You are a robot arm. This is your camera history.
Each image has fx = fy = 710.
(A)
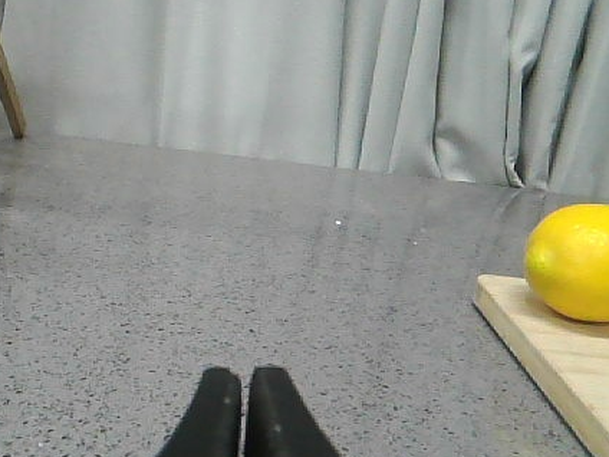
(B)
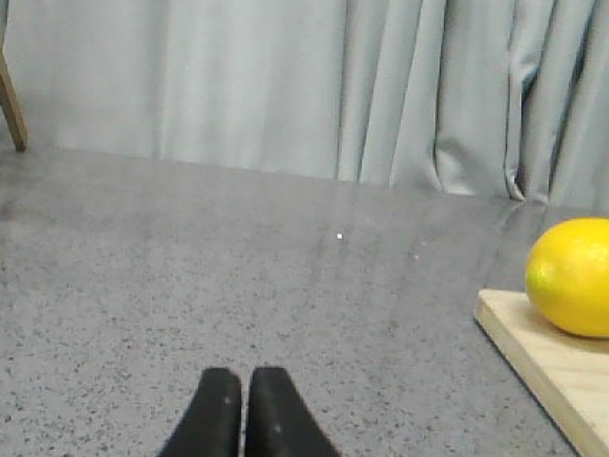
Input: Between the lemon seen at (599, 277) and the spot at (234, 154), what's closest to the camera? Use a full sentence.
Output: For the lemon seen at (599, 277) versus the spot at (234, 154), closer to the camera is the lemon seen at (599, 277).
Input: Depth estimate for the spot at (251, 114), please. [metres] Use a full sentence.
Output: The distance from the camera to the spot at (251, 114) is 0.763 meters.
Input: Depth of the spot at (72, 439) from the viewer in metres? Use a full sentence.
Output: The spot at (72, 439) appears at a camera distance of 0.285 meters.
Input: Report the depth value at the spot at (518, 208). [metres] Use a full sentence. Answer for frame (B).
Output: The estimated depth of the spot at (518, 208) from the camera is 0.764 meters.
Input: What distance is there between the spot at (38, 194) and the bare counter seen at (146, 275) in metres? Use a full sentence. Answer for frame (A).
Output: The direct distance between the spot at (38, 194) and the bare counter seen at (146, 275) works out to 0.172 meters.
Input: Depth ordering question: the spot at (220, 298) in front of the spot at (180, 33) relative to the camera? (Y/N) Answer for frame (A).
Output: Y
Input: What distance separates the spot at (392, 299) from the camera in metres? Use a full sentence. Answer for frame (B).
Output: The spot at (392, 299) lies at roughly 0.477 meters from the camera.
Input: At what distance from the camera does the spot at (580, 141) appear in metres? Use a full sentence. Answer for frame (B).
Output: Measured from the camera, the spot at (580, 141) is 0.782 meters away.
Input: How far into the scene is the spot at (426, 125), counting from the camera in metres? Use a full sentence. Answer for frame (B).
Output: Relative to the camera, the spot at (426, 125) sits at a depth of 0.769 meters.
